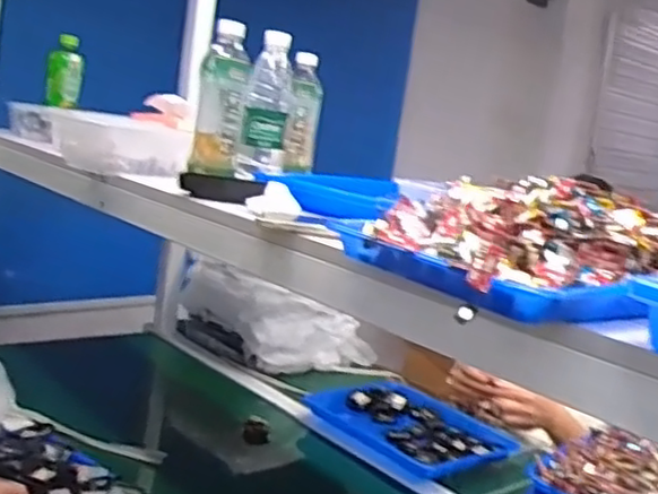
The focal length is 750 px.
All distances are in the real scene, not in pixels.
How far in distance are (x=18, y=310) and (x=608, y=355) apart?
185.4 centimetres

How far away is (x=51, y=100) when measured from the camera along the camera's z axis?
4.902 feet

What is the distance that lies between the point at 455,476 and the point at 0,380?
2.228 feet

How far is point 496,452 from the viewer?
1194mm

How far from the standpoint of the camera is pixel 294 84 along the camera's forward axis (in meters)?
1.127

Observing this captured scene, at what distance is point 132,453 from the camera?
45.29 inches

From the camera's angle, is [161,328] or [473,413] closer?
[473,413]

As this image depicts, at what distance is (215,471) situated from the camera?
154.8cm

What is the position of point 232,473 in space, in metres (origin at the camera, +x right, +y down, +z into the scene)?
(-0.182, 0.434, 1.511)

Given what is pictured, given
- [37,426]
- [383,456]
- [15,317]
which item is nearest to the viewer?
[37,426]

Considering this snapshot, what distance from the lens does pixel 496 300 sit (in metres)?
0.470

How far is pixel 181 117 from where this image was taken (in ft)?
4.494

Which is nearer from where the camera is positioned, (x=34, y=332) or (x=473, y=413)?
(x=473, y=413)

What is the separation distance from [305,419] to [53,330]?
3.478 feet

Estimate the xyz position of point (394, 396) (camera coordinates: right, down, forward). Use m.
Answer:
(0.118, 0.263, 1.349)

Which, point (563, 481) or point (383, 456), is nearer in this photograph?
point (563, 481)

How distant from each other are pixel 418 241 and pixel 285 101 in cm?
58.5

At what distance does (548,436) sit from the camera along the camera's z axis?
1323 millimetres

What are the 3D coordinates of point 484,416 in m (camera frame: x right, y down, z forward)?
(0.297, 0.321, 1.433)

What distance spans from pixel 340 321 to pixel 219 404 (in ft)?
1.158

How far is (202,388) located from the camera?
1.730 m

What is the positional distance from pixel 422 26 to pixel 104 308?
1.485 meters

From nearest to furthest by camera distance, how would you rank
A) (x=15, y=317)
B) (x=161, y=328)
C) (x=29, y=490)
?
(x=29, y=490), (x=161, y=328), (x=15, y=317)
